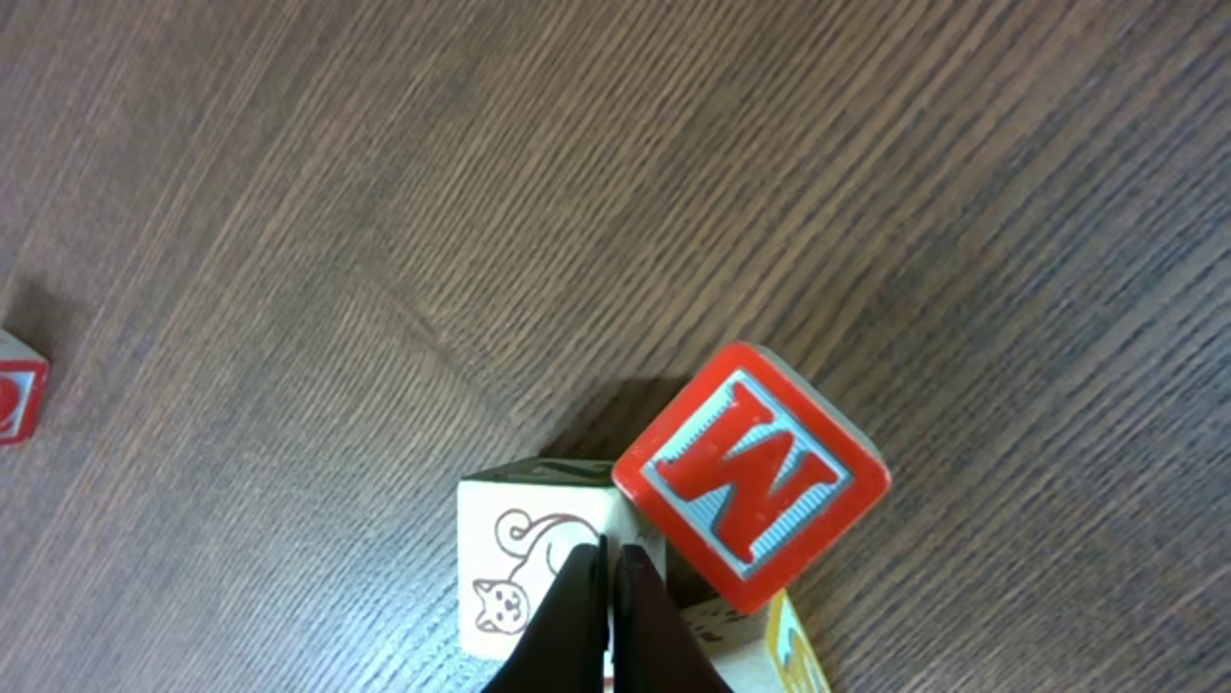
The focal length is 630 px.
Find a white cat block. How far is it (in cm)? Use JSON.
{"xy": [758, 651], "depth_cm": 9.1}
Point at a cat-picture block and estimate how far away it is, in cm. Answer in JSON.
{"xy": [541, 507], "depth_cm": 10.2}
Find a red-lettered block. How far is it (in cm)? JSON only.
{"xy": [751, 470], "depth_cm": 9.1}
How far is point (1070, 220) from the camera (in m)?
0.104
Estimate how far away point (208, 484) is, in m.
0.171
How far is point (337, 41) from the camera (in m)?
0.158
